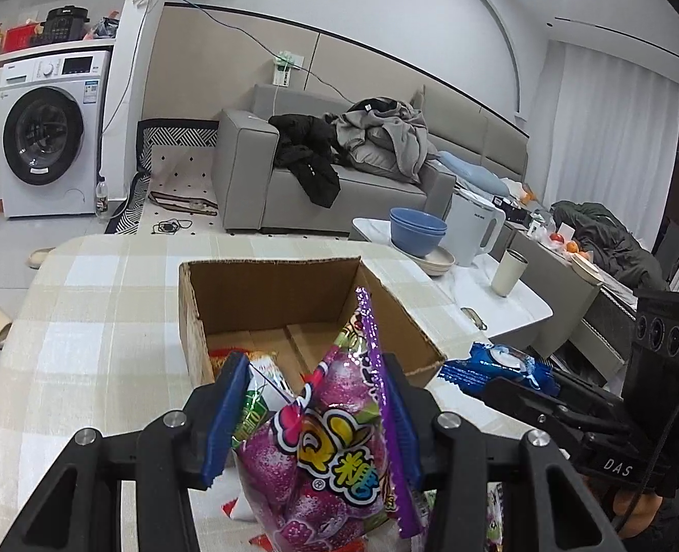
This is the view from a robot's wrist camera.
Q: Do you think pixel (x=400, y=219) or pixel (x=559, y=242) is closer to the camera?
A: pixel (x=400, y=219)
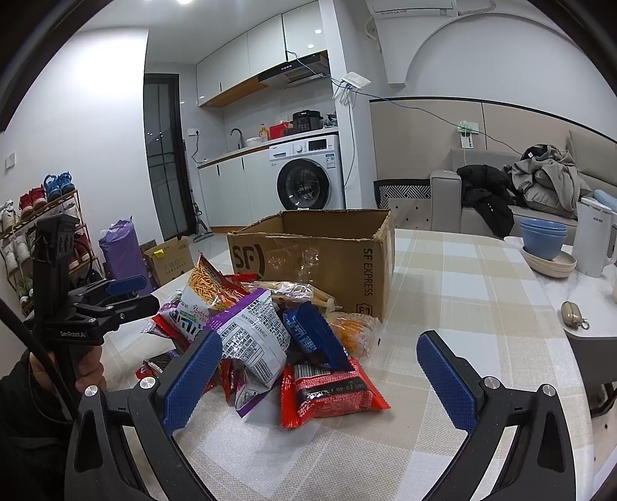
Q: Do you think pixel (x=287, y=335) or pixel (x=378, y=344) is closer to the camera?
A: pixel (x=287, y=335)
